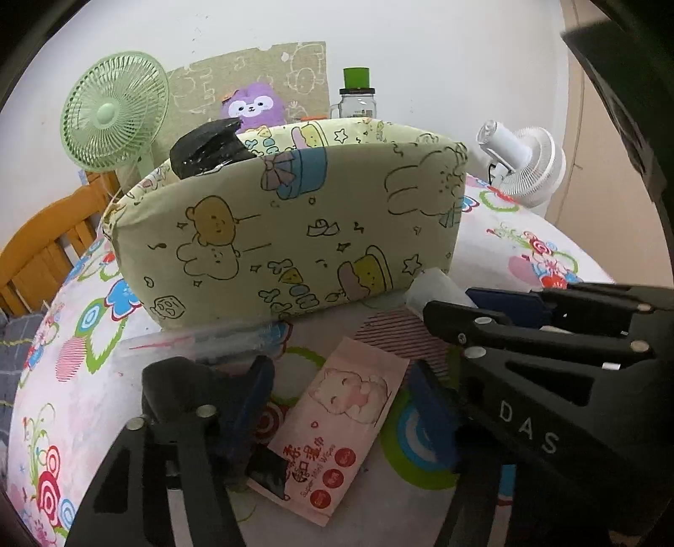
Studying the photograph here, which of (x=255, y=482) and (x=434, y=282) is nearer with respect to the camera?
(x=255, y=482)

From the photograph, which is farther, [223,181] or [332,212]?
[332,212]

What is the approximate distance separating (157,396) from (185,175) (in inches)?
4.98

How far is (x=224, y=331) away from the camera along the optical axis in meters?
0.12

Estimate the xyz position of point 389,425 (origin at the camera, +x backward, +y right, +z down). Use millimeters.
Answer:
(-110, 23, 62)

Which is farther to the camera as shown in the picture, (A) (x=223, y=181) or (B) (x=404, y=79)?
(B) (x=404, y=79)

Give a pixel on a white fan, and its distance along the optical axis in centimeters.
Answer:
(522, 164), 53.0 centimeters

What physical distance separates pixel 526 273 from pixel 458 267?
68mm

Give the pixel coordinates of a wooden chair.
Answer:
(42,248)

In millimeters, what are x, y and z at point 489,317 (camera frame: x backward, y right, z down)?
(-93, 61, 9)

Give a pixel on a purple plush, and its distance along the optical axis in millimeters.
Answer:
(253, 105), 390 millimeters

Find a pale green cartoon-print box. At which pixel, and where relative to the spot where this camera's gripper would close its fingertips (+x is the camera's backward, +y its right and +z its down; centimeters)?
[291, 236], offset (1.4, -2.2, -6.2)

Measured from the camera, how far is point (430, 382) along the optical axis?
8.4cm

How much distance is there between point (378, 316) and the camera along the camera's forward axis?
0.16 metres

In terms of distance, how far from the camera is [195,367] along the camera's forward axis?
0.314 ft

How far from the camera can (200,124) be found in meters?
0.44

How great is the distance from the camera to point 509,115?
0.60 meters

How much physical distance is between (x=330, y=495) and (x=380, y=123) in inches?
10.17

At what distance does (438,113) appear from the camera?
1.885 feet

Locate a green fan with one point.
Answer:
[114,118]

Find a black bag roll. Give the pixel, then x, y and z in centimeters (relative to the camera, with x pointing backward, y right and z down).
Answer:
(207, 147), at (-12.5, -8.1, -9.0)

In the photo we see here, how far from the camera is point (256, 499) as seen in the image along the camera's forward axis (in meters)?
0.08
